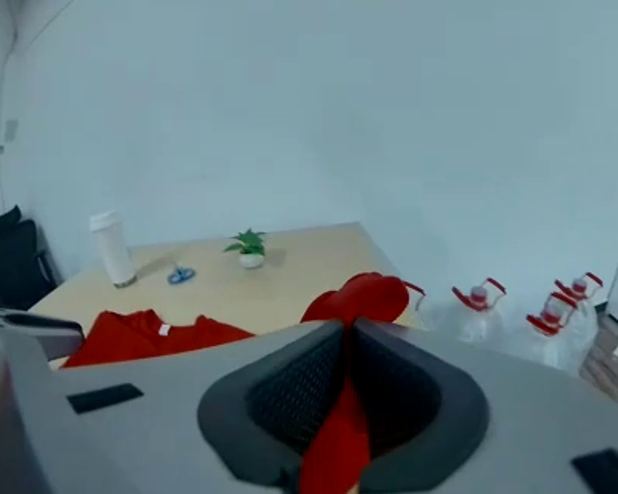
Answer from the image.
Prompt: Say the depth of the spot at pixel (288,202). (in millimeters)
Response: Roughly 836 millimeters

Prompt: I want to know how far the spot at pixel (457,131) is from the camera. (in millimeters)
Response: Roughly 630 millimeters

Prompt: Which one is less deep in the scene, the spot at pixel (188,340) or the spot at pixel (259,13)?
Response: The spot at pixel (188,340)

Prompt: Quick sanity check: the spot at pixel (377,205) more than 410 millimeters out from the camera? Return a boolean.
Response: True

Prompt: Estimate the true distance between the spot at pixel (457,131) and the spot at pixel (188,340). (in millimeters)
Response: Roughly 933 millimeters

